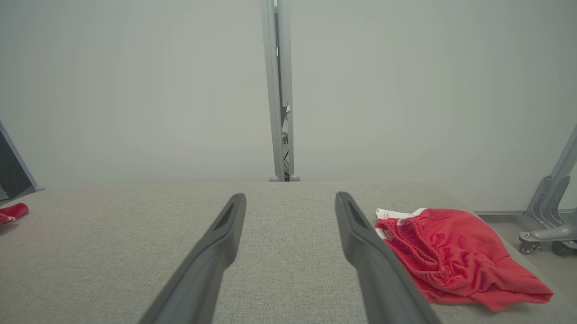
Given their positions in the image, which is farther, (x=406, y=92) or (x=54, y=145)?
(x=54, y=145)

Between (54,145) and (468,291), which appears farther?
(54,145)

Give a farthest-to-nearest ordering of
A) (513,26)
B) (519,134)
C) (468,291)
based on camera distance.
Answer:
(519,134) → (513,26) → (468,291)

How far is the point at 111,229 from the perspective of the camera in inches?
14.56

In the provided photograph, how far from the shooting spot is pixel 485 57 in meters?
0.608

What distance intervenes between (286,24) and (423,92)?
17.81 inches

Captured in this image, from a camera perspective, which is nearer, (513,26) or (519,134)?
(513,26)

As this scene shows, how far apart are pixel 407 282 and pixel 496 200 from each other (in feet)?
3.490

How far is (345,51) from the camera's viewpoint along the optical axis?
2.074 feet

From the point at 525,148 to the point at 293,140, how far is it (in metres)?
0.782

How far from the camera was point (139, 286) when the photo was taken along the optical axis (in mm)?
272

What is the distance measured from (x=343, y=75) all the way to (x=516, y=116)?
0.567 m

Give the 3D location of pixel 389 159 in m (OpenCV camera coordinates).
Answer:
(0.354, -0.076, 0.771)

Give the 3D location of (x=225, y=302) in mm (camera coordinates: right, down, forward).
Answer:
(-71, 138, 251)

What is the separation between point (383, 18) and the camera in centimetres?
58.9

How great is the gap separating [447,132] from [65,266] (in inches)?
38.25

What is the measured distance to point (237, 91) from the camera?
0.693m

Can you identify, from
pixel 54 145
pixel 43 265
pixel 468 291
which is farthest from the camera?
pixel 54 145

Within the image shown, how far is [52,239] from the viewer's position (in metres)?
0.354

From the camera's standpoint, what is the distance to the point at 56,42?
2.049 feet

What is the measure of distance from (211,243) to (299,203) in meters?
0.355

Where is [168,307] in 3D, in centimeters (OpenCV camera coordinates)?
(-3.0, 3.2, 5.5)

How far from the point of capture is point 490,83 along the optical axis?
63.6cm
